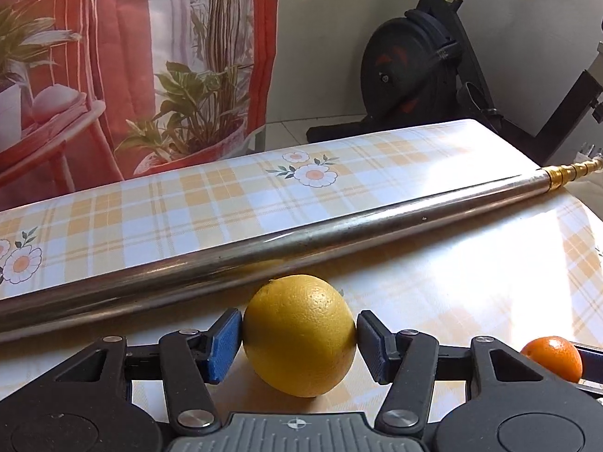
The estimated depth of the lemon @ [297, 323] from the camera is 5.2 in.
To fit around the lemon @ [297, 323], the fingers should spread 1.8 in.
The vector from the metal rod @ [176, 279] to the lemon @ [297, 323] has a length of 3.6 in.
